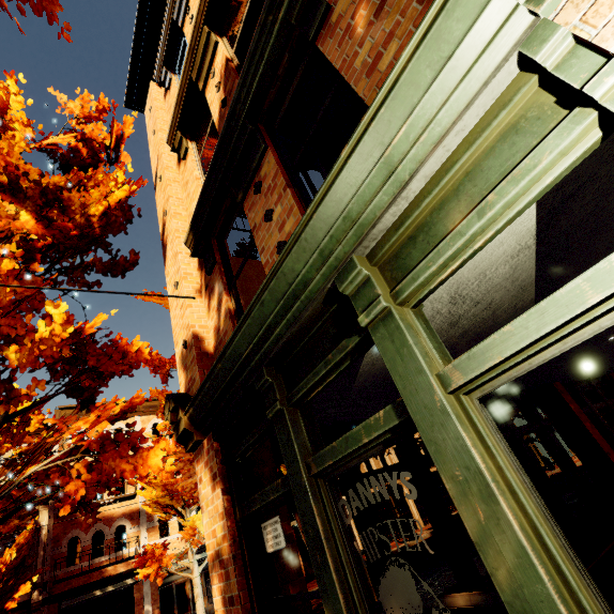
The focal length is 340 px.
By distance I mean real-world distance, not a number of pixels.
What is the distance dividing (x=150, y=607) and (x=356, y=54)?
22.0 m

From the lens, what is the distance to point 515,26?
1.47 metres

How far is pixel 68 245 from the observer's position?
5800 mm

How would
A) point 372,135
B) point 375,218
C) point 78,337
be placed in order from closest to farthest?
point 372,135
point 375,218
point 78,337

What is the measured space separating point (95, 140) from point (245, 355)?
23.1ft

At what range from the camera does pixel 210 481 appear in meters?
4.19

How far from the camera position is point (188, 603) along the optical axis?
55.2ft

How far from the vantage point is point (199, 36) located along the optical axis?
219 inches

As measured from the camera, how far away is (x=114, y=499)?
1672cm

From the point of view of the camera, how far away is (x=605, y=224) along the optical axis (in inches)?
116

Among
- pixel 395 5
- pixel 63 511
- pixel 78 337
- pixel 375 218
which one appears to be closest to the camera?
pixel 375 218

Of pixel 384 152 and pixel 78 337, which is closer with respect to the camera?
pixel 384 152

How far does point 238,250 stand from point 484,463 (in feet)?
35.8

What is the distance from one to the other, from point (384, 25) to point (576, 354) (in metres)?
8.06

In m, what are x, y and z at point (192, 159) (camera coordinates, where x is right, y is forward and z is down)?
(-2.10, 6.21, -2.69)

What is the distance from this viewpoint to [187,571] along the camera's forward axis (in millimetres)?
17557

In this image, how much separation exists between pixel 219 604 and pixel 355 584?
2300 mm

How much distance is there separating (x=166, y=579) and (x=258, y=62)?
21.9 metres

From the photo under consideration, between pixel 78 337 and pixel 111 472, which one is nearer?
pixel 111 472

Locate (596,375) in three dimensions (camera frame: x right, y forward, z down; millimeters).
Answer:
(10306, 12408, 2452)

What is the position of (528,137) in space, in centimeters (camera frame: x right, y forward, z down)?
(102, 159, -78)

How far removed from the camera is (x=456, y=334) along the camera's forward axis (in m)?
4.01

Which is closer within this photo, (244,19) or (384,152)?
(384,152)
